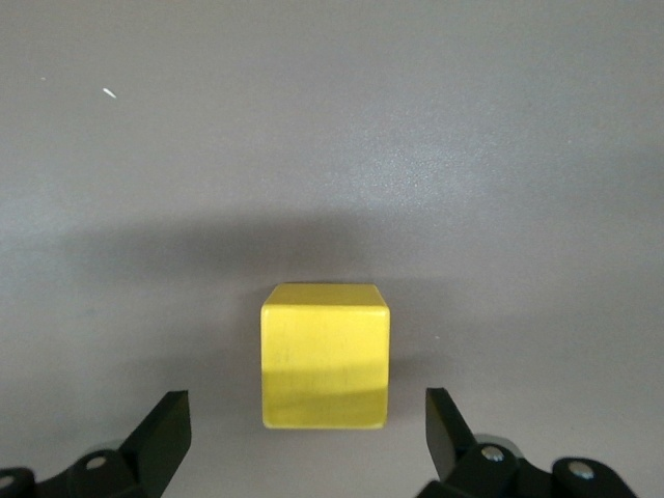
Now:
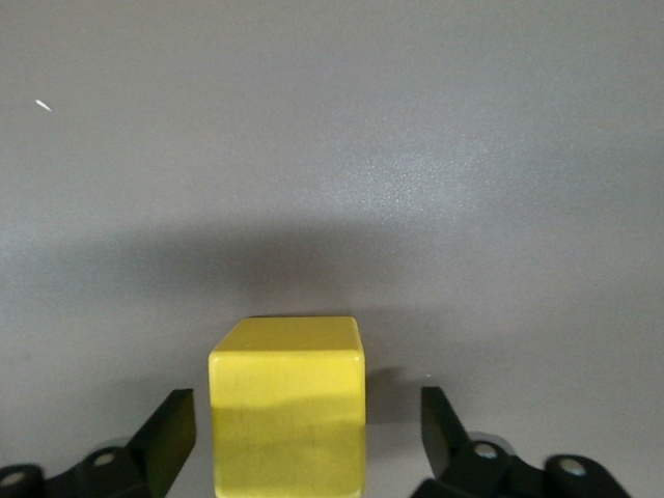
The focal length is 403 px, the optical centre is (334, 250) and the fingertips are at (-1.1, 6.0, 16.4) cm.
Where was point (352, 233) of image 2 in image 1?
[375, 213]
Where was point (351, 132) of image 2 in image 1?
[377, 124]
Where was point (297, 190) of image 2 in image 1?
[329, 173]
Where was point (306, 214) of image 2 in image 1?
[336, 194]
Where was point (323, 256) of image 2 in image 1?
[349, 232]
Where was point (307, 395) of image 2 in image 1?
[342, 342]
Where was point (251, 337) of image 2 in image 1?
[293, 295]
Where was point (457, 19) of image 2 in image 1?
[472, 26]
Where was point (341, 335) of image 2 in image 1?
[368, 296]
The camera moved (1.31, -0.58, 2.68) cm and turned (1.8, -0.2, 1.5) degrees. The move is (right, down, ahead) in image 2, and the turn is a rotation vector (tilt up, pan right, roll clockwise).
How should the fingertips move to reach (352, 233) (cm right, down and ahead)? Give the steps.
Match in image 1: (375, 213)
Lens distortion: small
Without the rotation = (375, 213) rotated by (-1.8, 0.2, -1.5) degrees = (376, 225)
Disparity in x = 376 − 352 = 24 px
Pixels from centre = 376 − 334 = 42 px
Depth = (focal length × move right − pixels from centre × move ahead) ÷ disparity = (403 × 1.31 − 42 × 2.68) ÷ 24 = (527.93 − 112.56) ÷ 24 = 415.37 ÷ 24 = 17.3 cm
Right of the camera = (x − centre x) × depth ÷ focal length = (352 − 334) × 17.3 ÷ 403 = 0.8 cm
Down from the camera = (y − centre y) × depth ÷ focal length = (233 − 250) × 17.3 ÷ 403 = -0.7 cm
From the fingertips = (right, down, depth) − fingertips = (0.8, -0.7, 17.3) − (-1.1, 6.0, 16.4) = (1.9, -6.7, 0.9) cm
Would closing now pinch that exact spot? no
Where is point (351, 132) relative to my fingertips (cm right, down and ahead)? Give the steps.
Match in image 1: (377, 124)
Lens distortion: small
Without the rotation = (377, 124) rotated by (-1.8, 0.2, -1.5) degrees = (375, 137)
Disparity in x = 375 − 351 = 24 px
Pixels from centre = 375 − 334 = 41 px
Depth = (focal length × move right − pixels from centre × move ahead) ÷ disparity = (403 × 1.31 − 41 × 2.68) ÷ 24 = (527.93 − 109.88) ÷ 24 = 418.05 ÷ 24 = 17.4 cm
Right of the camera = (x − centre x) × depth ÷ focal length = (351 − 334) × 17.4 ÷ 403 = 0.7 cm
Down from the camera = (y − centre y) × depth ÷ focal length = (132 − 250) × 17.4 ÷ 403 = -5.1 cm
From the fingertips = (right, down, depth) − fingertips = (0.7, -5.1, 17.4) − (-1.1, 6.0, 16.4) = (1.8, -11.1, 1.0) cm
Would closing now pinch that exact spot? no
